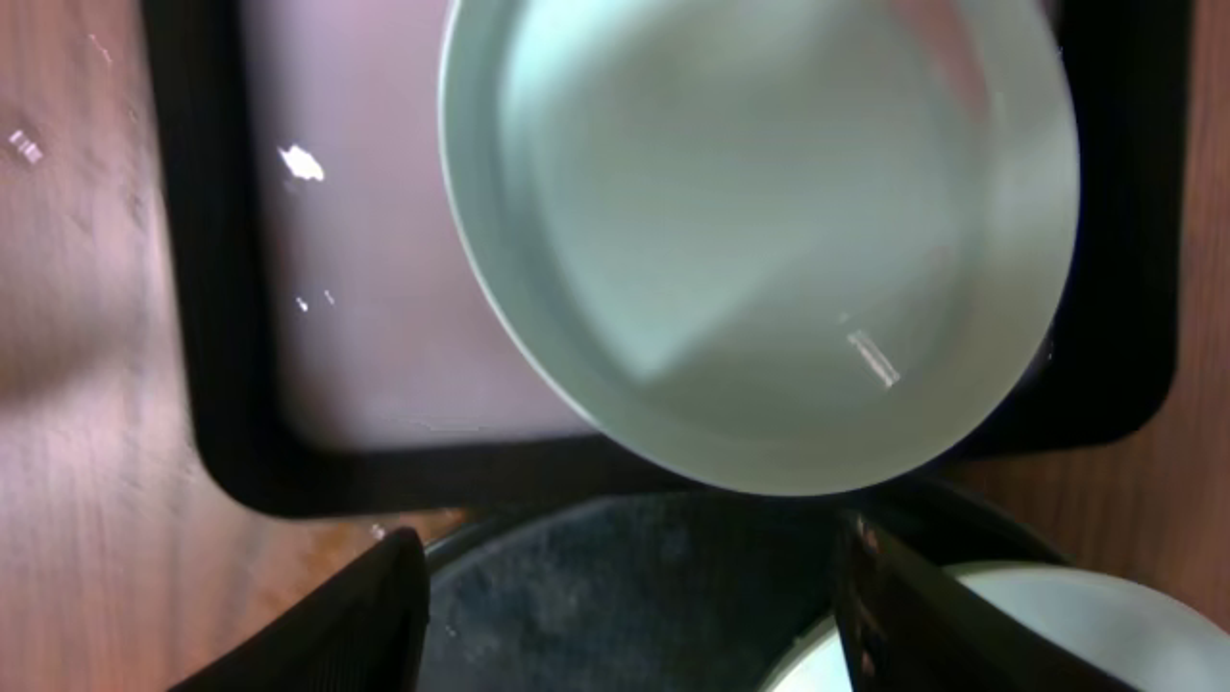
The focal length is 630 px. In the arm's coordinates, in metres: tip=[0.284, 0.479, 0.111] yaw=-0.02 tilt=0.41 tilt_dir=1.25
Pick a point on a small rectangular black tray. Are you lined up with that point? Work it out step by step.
Small rectangular black tray: at (1100, 387)
Where the gripper would land: (565, 437)
Error right in the picture ≈ 0.167 m
Error up in the picture ≈ 0.019 m
Picture right, in the arm's axes = (cos(yaw), sin(yaw)) = (cos(-0.02), sin(-0.02)) = (1.000, -0.020)
Picture up, in the arm's axes = (-sin(yaw), cos(yaw)) = (0.020, 1.000)
Move = error right × picture right + error up × picture up = 0.167 × (1.000, -0.020) + 0.019 × (0.020, 1.000) = (0.167, 0.016) m
Goal = tip + move = (0.284, 0.479) + (0.167, 0.016) = (0.451, 0.495) m
Length of the move = √(0.167² + 0.016²) = 0.168 m
Lined up (within 0.02 m)? 0.168 ≥ 0.02, so no
